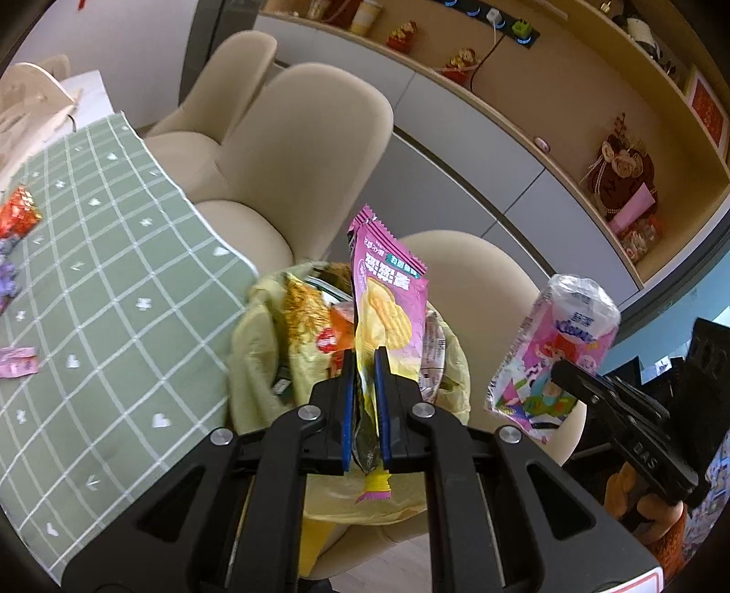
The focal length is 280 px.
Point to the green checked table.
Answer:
[105,283]

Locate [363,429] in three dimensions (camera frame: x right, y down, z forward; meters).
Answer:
(0.000, 0.055, 0.103)

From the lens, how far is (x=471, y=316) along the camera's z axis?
0.30 m

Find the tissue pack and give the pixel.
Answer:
(556, 356)

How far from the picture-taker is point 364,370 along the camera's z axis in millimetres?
108

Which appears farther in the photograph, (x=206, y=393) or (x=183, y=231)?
(x=183, y=231)

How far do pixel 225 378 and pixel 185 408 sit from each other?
0.146 feet

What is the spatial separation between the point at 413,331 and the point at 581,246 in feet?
2.25

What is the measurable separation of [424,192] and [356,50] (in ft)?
1.66

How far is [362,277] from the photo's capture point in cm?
13.2

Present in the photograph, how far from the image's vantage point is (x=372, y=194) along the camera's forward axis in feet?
2.82

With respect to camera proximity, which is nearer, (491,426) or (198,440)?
(198,440)

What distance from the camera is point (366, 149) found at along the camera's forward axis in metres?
0.50

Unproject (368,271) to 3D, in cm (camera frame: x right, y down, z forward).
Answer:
(0.3, -1.0, 13.7)

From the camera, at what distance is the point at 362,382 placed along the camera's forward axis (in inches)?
4.07

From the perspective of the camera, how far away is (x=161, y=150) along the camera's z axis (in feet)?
2.36

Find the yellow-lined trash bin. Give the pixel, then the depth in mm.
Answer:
(259, 346), 193 mm

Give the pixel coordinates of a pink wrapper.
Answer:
(16, 362)

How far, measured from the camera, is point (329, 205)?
0.58 m

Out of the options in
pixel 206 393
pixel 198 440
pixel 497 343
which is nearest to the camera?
pixel 198 440

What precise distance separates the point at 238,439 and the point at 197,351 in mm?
175

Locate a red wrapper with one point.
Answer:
(18, 211)
